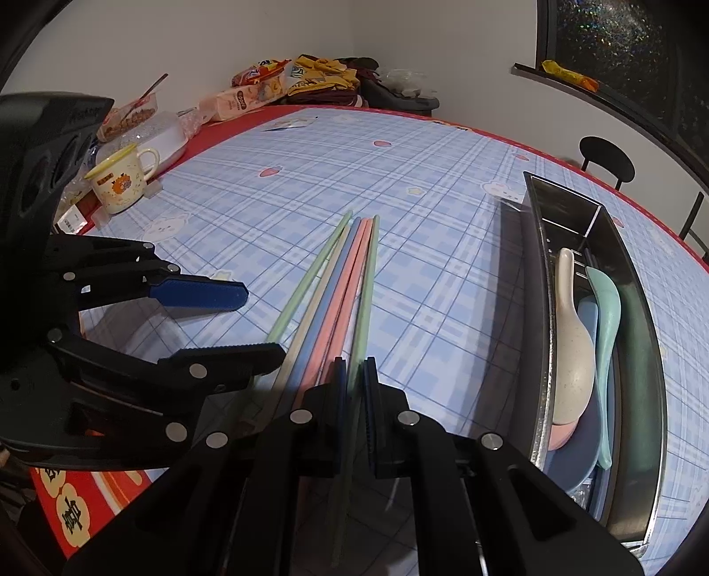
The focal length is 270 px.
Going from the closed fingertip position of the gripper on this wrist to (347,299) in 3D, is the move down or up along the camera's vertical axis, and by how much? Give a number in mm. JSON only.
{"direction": "up", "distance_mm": 34}

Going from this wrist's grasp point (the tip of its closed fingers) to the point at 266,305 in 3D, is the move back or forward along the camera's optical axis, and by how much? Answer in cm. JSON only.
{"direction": "forward", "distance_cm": 3.5}

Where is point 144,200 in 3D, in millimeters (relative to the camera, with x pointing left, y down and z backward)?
(311, -141, -301)

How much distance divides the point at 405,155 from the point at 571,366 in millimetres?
303

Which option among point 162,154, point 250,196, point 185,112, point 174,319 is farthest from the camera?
point 185,112

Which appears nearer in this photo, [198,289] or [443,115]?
[198,289]

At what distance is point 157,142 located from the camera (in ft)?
1.048

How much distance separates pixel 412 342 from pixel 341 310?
0.044m

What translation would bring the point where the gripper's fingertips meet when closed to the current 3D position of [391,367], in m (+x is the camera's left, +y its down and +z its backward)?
(-0.019, 0.001, -0.005)

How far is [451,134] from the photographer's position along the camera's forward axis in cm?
38.0

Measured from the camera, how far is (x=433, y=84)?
91.1 centimetres

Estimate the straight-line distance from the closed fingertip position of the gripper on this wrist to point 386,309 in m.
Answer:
0.044

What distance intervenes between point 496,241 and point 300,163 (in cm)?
24.2

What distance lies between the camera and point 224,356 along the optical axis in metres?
0.102

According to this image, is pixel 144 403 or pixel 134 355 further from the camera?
pixel 134 355

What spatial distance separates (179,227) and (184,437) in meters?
0.241

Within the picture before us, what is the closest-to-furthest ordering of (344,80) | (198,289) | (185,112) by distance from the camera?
1. (198,289)
2. (185,112)
3. (344,80)

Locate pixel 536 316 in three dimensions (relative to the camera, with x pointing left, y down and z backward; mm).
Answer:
(-93, 11, -116)

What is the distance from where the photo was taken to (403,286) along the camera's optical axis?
0.170 meters

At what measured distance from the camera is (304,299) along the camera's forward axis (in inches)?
6.52

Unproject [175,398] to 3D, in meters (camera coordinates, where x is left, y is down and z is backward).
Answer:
(0.061, 0.036, -0.075)

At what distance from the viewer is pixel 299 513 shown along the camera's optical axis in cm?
8.9

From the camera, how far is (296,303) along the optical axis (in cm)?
16.4

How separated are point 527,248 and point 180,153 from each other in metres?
0.560

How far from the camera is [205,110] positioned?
0.564 m

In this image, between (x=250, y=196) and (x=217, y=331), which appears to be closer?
(x=217, y=331)

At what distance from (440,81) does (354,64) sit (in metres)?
0.385
